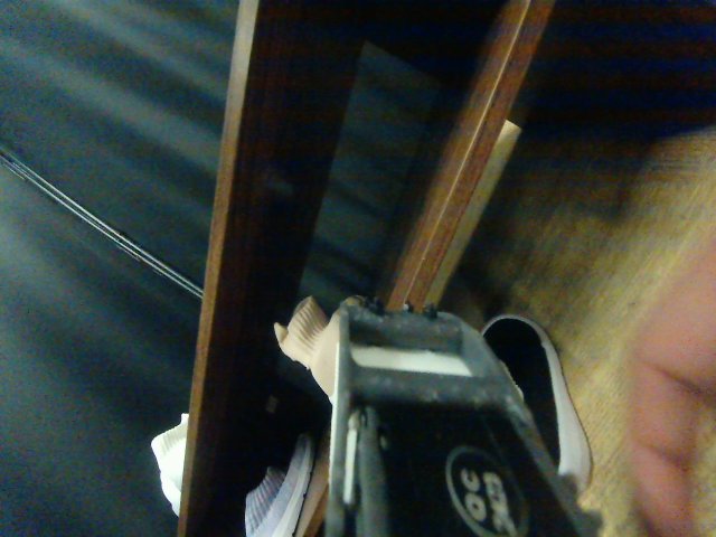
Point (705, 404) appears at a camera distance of 0.127 meters.
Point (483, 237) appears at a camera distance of 0.383 meters.
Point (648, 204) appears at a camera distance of 0.186 meters.
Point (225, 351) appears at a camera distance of 0.245 meters.
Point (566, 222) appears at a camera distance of 0.251 meters.
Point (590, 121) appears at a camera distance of 0.269 meters.
